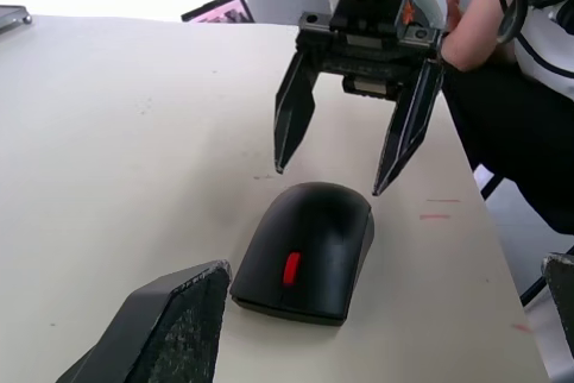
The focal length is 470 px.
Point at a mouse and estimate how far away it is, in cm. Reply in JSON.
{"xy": [304, 256], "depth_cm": 23.2}
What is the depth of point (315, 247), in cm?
23.5
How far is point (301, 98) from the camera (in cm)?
26.2
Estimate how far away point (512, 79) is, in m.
0.920
